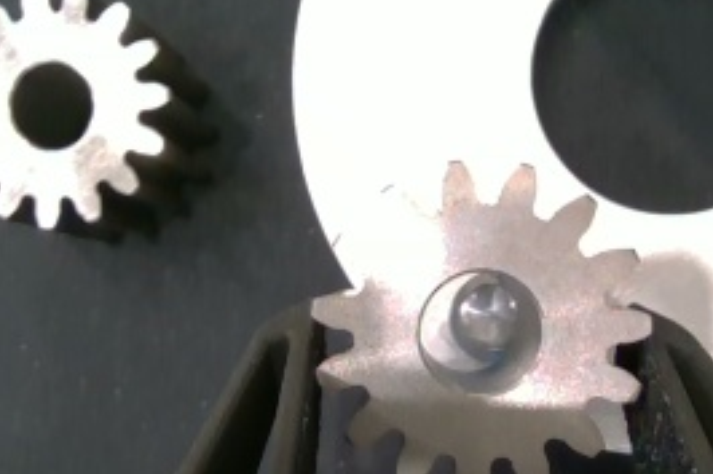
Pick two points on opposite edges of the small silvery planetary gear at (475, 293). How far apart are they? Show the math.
Real span ≈ 3.8 cm
Opposite edges: (454, 164), (504, 460)
Span in pixels = √((504 - 454)² + (460 - 164)²) = 300 px
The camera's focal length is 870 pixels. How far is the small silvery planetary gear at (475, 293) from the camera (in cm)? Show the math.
Distance from the camera = focal length · real span / span in pixels = 870 · 3.8 / 300 = 11.0 cm
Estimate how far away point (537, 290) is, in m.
0.108
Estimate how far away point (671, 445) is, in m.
0.099
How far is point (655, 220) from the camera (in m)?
0.159
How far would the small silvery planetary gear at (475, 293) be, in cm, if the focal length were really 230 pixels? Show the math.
Distance from the camera = focal length · real span / span in pixels = 230 · 3.8 / 300 = 2.9 cm
